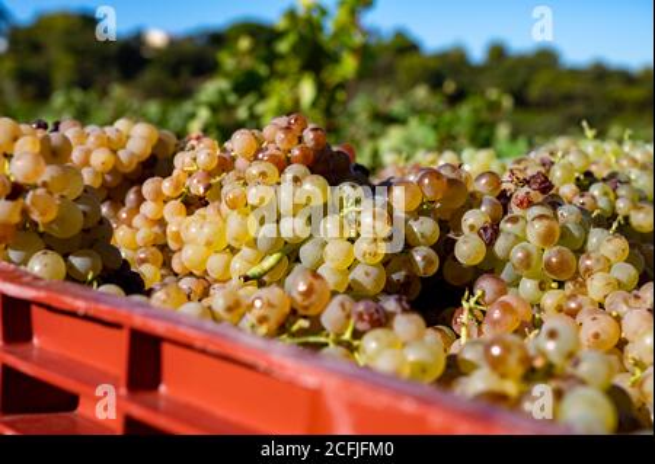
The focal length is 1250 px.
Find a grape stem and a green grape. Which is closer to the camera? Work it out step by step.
Grape stem: at (466, 312), depth: about 39.3 cm
Green grape: at (587, 410), depth: about 31.5 cm
Depths: 31.5 < 39.3
Closer: green grape
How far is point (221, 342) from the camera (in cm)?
33.8
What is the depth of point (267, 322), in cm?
36.3
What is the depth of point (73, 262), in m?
0.41
